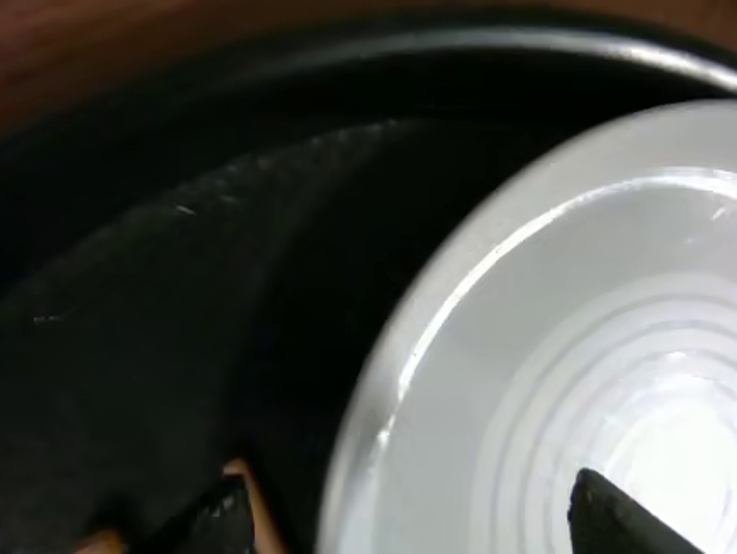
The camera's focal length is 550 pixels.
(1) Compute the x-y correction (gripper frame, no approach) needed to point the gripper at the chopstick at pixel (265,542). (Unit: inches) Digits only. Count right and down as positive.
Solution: -1.3, 1.0
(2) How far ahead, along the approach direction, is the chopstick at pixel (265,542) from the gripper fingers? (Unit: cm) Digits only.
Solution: 1.4
